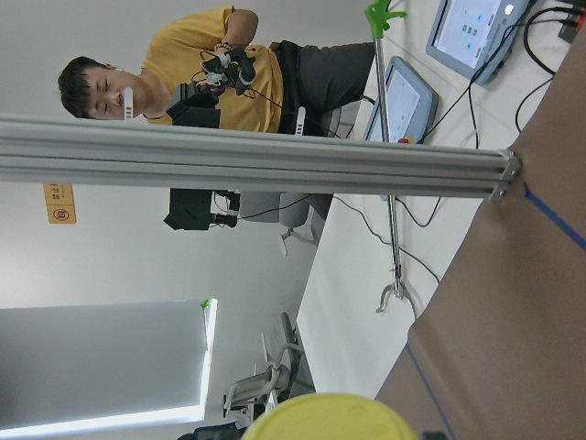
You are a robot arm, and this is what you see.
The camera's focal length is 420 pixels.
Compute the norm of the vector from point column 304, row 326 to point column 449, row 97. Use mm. 1133mm.
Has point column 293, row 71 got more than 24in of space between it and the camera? Yes.
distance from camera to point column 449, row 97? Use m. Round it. 0.88m.
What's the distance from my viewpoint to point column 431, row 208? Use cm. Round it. 94cm.
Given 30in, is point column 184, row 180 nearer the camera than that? Yes.
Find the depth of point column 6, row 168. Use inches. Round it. 16in.
